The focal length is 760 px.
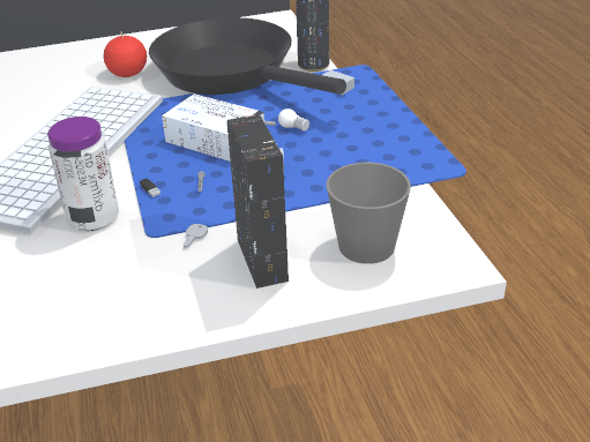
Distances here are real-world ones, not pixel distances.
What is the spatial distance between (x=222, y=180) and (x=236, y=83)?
245 mm

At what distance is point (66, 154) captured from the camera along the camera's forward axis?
2.804 ft

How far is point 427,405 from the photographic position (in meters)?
1.62

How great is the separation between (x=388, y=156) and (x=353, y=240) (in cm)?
23.4

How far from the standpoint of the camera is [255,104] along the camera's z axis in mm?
1171

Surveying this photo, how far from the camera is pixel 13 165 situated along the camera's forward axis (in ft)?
3.35

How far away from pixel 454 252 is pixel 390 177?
0.11 metres

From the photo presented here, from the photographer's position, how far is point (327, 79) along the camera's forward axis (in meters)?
1.07

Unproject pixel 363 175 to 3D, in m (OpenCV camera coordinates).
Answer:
(0.078, -0.052, 0.877)

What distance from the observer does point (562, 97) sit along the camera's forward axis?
2686 millimetres

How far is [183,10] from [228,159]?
22.55 inches

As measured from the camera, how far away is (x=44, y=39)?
1.44m

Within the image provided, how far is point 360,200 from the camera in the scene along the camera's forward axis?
0.89m

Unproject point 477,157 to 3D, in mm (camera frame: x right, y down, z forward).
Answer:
(564, -198, 2390)

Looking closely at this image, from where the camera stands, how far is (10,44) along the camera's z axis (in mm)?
1426

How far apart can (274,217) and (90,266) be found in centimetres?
23.8

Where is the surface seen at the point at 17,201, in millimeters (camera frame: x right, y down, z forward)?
(-351, -24, 946)
